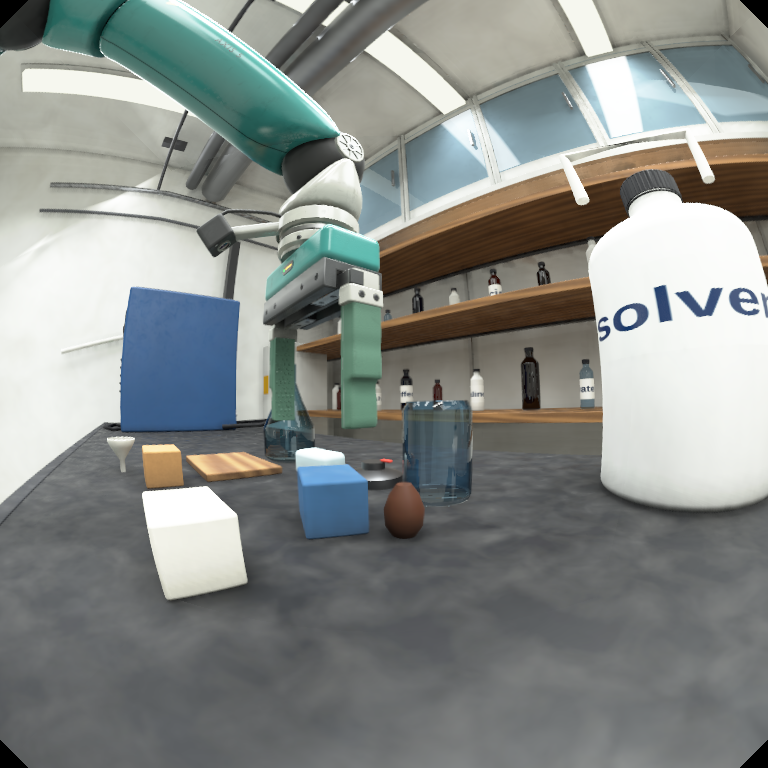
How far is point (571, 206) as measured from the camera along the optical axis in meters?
1.086

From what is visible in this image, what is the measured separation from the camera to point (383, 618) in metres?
0.146

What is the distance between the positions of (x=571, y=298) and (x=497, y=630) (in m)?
1.313

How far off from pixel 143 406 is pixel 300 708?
136.3cm

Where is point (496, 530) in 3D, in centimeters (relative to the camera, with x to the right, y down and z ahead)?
(10.7, 13.9, 26.5)

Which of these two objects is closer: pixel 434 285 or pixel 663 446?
pixel 663 446

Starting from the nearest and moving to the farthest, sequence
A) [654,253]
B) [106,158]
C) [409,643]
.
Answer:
1. [409,643]
2. [654,253]
3. [106,158]

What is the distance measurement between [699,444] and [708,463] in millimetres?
23

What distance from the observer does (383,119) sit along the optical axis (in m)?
1.717

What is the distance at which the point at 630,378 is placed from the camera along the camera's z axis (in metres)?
0.277

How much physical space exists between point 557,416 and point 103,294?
280.5cm

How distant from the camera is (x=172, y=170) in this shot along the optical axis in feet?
6.024

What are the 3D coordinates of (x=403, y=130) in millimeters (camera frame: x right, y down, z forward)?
(146, -1904, 1833)

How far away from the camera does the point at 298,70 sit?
1.049m

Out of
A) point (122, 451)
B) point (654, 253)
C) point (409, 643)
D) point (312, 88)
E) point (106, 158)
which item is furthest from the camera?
point (106, 158)

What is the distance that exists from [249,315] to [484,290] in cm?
185.6

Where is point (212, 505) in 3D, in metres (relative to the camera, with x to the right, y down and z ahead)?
(-0.117, 0.083, 0.182)

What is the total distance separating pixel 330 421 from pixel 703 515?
294.5 centimetres

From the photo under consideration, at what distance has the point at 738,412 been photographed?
0.162m

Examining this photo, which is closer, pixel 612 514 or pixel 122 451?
pixel 612 514

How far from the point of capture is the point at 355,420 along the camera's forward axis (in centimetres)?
17.8

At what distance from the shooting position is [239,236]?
0.209 m

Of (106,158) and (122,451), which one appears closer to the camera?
(122,451)
